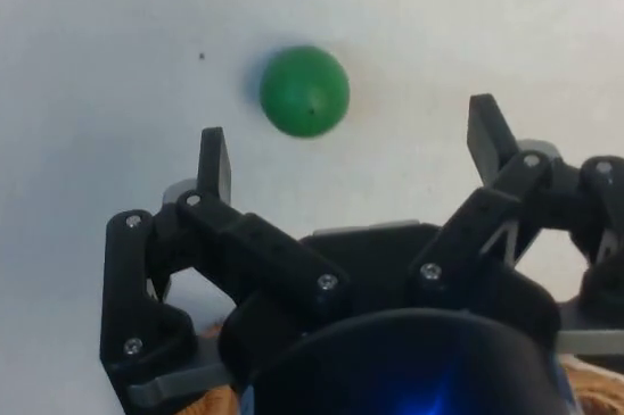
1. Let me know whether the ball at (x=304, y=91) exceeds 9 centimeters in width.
No
